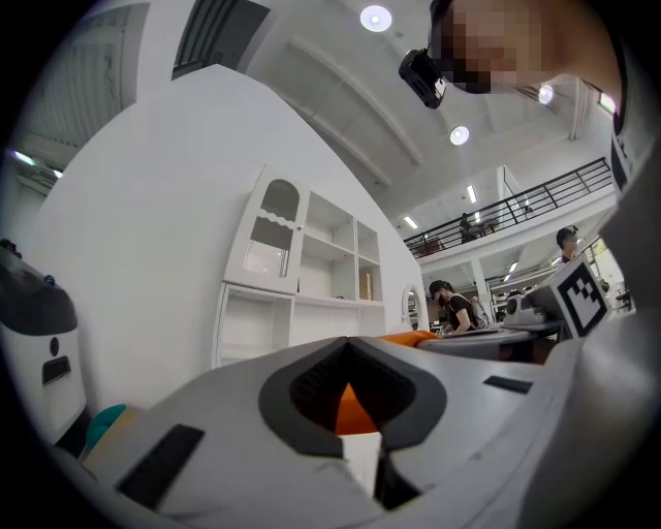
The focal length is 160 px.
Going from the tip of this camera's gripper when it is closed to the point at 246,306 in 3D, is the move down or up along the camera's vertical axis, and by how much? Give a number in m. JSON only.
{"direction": "down", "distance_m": 0.171}

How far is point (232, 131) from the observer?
93.6 centimetres

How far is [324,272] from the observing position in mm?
1160

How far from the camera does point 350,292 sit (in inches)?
39.76

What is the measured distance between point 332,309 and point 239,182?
109.5cm

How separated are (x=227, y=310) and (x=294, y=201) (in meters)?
0.680

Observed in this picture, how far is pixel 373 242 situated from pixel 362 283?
0.396m

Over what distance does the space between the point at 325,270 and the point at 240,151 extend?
1158 millimetres

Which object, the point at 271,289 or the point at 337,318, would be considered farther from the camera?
the point at 337,318

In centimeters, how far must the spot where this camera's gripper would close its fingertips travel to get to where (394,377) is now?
5.5

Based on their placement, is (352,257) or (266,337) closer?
(266,337)

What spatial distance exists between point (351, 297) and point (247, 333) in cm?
64.4

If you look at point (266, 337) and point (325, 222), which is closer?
point (266, 337)

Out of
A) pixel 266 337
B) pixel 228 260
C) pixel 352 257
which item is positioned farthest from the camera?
pixel 352 257

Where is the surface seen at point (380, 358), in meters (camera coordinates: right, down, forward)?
(0.023, 0.050, 0.072)

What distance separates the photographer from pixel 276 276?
648mm

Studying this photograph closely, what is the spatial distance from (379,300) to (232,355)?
100.8cm

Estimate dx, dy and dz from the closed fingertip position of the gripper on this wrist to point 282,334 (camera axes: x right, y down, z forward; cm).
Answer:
(-24.0, 26.3, 51.7)

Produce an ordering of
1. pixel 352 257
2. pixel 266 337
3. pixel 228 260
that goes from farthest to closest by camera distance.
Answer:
pixel 352 257 → pixel 266 337 → pixel 228 260

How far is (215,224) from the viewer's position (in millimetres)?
718

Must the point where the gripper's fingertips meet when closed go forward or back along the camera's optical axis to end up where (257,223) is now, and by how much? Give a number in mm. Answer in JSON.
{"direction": "forward", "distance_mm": 550}

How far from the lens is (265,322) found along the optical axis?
29.55 inches

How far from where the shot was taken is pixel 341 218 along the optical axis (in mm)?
1181

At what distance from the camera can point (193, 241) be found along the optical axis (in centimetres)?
62.3

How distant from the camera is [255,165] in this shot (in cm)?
100.6

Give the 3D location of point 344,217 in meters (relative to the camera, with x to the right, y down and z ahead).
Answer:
(0.070, -0.346, 1.170)

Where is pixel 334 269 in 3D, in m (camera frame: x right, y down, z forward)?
(-0.009, 0.052, 1.158)
